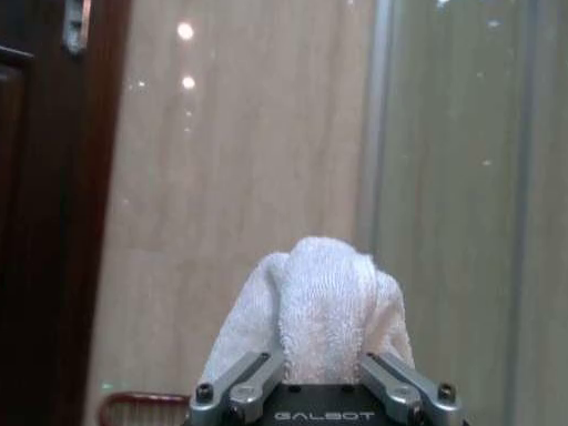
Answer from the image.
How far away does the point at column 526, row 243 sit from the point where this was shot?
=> around 43cm
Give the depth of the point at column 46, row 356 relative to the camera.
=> around 72cm
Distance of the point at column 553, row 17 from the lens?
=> around 44cm
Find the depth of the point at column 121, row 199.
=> around 68cm
